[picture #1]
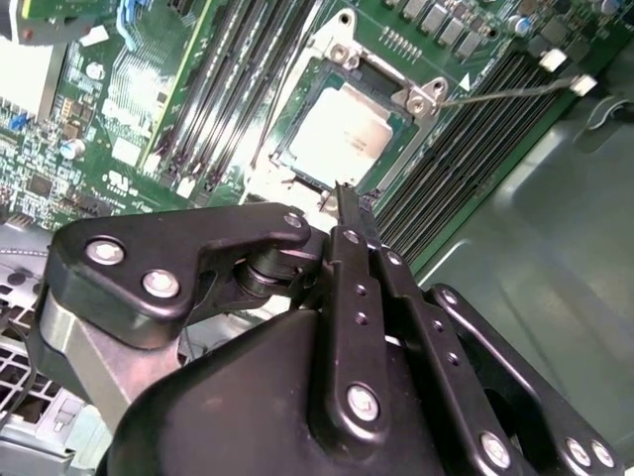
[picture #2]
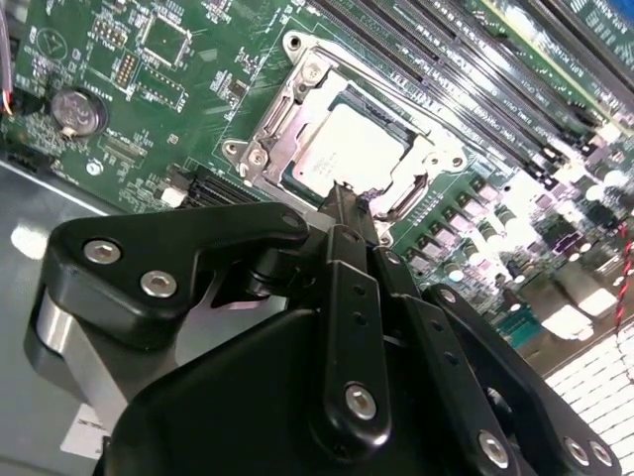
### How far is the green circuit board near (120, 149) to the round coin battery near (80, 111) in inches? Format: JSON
{"result_in": 0.9}

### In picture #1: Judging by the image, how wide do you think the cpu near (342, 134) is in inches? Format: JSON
{"result_in": 1.7}

